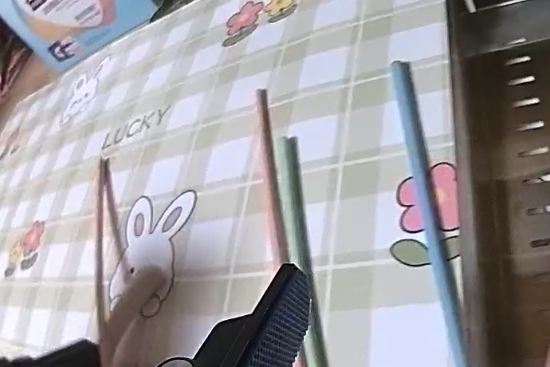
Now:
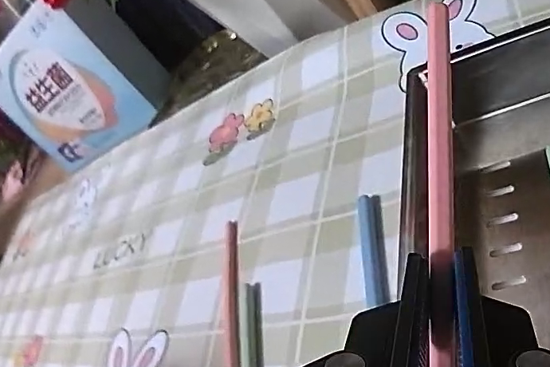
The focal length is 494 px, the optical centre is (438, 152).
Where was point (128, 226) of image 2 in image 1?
[140, 106]
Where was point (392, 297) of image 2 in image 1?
[426, 139]
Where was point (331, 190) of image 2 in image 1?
[361, 59]
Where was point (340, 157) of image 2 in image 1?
[368, 33]
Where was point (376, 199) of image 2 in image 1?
[407, 65]
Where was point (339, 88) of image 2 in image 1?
out of view
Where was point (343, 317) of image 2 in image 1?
[382, 156]
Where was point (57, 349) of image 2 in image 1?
[63, 229]
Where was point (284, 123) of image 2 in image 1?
[308, 7]
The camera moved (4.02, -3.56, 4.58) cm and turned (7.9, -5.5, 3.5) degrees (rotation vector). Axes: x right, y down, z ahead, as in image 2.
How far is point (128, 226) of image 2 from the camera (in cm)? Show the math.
Match in image 1: (140, 106)
Lens distortion: too large to triangulate
Depth ≈ 36.9 cm
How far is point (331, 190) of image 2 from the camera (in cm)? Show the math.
Match in image 1: (361, 59)
Lens distortion: small
Corrected for the turn = (361, 59) rotated by (-7.9, 5.5, -3.5) degrees = (407, 132)
Disparity in x = 407 − 331 = 76 px
Pixels from centre = 407 − 438 = -31 px
Depth = (focal length × move right − pixels from centre × move ahead) ÷ disparity = (494 × 4.02 − (-31) × 4.58) ÷ 76 = (1985.88 − (-141.98)) ÷ 76 = 2127.86 ÷ 76 = 28.0 cm
